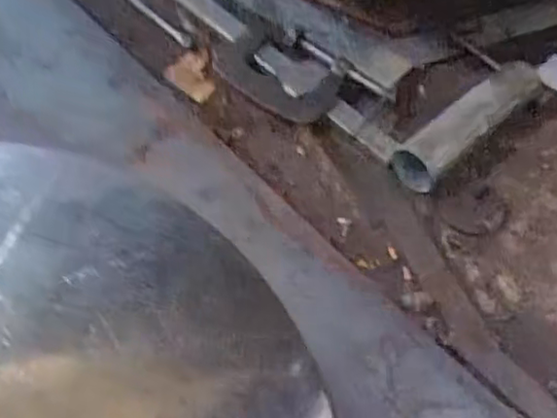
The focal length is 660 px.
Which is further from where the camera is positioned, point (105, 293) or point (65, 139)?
point (65, 139)

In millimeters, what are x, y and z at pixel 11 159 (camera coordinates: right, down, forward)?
(-550, -101, 1356)

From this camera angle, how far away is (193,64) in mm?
1648

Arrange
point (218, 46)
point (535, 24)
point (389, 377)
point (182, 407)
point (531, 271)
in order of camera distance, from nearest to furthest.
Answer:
1. point (182, 407)
2. point (389, 377)
3. point (531, 271)
4. point (218, 46)
5. point (535, 24)

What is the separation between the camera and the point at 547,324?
54.63 inches

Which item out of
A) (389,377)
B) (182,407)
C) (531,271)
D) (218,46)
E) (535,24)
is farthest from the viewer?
(535,24)

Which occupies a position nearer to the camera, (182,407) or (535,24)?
(182,407)

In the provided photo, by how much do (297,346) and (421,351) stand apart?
24.0 cm

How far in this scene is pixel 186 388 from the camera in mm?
1108

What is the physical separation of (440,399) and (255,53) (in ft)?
2.912

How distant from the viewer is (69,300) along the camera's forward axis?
1066 millimetres

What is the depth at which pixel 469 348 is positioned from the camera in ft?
4.351

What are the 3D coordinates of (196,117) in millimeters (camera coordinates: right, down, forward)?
(-186, -210, 1510)

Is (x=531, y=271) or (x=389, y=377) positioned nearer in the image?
(x=389, y=377)

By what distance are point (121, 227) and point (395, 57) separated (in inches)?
31.76

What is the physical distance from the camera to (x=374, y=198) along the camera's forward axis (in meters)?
1.457

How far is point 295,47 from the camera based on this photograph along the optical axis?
63.58 inches

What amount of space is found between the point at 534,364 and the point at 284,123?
28.90 inches

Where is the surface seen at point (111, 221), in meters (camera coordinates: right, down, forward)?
(-0.332, 0.024, 1.312)

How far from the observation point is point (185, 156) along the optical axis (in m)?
1.426

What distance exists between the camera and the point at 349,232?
4.705ft

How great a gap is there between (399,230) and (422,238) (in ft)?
0.177

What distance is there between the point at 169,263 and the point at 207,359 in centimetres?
19.6
